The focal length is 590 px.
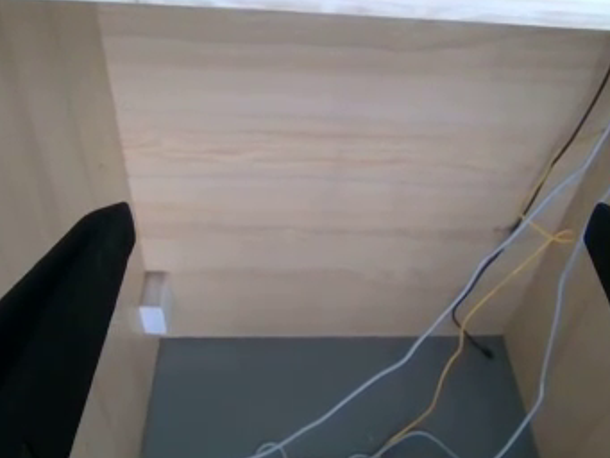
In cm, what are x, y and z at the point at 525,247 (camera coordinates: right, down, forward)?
(39.2, 3.7, 105.4)

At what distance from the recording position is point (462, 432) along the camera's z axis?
1095 mm

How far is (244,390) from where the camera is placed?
3.714 feet

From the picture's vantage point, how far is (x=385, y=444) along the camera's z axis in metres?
1.071

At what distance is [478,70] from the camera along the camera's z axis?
0.828 m

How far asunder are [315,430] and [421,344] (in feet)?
0.913

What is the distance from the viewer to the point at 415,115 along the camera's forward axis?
87.0cm

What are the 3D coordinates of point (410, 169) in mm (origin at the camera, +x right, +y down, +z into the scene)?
(167, -88, 934)

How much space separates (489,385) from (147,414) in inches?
25.48

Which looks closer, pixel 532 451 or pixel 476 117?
pixel 476 117

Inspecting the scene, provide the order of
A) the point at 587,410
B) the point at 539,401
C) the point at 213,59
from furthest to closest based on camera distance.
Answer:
the point at 539,401 > the point at 587,410 > the point at 213,59

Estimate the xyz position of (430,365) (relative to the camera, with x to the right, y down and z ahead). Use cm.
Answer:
(25.1, 27.5, 117.7)

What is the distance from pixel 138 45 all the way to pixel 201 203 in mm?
266

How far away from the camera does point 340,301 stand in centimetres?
113.7

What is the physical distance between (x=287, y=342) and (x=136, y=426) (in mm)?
323

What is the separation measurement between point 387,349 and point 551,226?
0.396 m

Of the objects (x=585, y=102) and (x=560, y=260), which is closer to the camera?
(x=585, y=102)

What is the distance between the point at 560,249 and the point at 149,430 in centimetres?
78.8

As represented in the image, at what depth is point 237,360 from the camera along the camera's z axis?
1.171m

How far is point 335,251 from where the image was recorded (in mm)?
1047

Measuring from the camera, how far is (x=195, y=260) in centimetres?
103.5

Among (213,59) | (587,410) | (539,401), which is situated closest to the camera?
(213,59)
